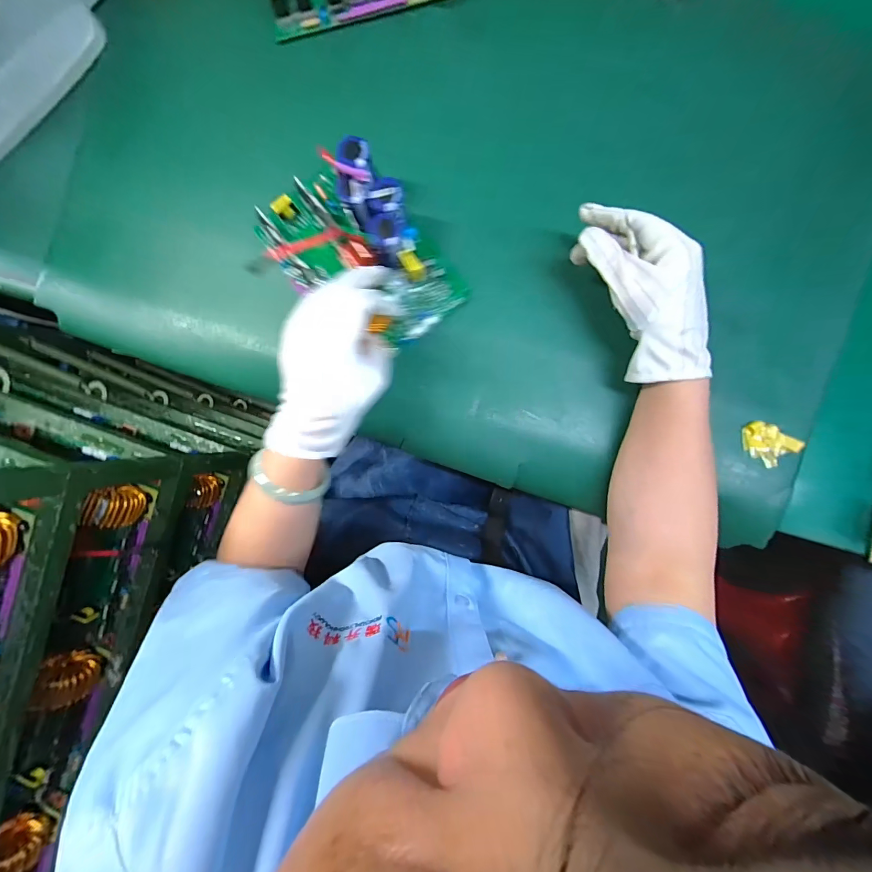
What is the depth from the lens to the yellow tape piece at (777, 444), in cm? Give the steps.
Opposite edges: (747, 423), (799, 454)
Real span parallel to the image plane ~ 6.0 cm
Span in the image = sqrt((799 - 747)**2 + (454 - 423)**2) = 61 px
Focal length ~ 390 px
Depth = focal length * real span / span in the image = 390 * 6.0 / 61 = 38.4 cm
